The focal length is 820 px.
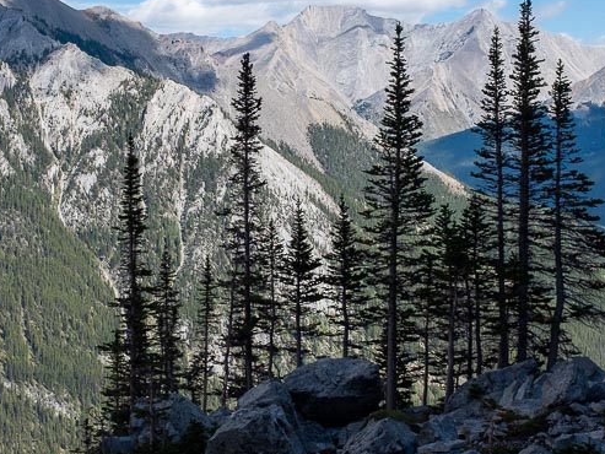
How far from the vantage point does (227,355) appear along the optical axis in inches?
2662

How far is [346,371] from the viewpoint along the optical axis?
43.7 metres

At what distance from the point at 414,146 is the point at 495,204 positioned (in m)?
7.42

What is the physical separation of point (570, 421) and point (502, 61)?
25.0 meters

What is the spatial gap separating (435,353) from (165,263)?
840 inches

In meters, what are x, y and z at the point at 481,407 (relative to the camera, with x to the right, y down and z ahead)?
(8.22, 8.32, 39.08)

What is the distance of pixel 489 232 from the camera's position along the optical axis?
51022 millimetres

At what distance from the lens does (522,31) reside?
50.5 metres

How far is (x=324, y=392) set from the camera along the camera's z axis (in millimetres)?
42347

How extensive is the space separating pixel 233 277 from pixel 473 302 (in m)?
17.3

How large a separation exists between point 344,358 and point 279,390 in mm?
5805

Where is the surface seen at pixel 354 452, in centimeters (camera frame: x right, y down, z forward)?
(194, 864, 3240)

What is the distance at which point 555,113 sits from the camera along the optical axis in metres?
50.2

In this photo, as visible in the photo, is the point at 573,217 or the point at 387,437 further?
the point at 573,217

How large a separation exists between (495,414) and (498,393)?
5549 mm

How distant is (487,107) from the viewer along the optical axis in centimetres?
5078

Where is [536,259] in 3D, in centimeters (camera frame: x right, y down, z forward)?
(1533, 208, 5523)

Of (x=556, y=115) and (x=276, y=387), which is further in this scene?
(x=556, y=115)

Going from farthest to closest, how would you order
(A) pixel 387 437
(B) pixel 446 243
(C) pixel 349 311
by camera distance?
1. (C) pixel 349 311
2. (B) pixel 446 243
3. (A) pixel 387 437

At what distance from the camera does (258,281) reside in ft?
184

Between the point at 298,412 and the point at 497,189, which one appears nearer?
the point at 298,412

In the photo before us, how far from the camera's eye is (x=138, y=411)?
41.1 meters

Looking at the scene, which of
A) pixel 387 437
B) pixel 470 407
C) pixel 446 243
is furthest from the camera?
pixel 446 243
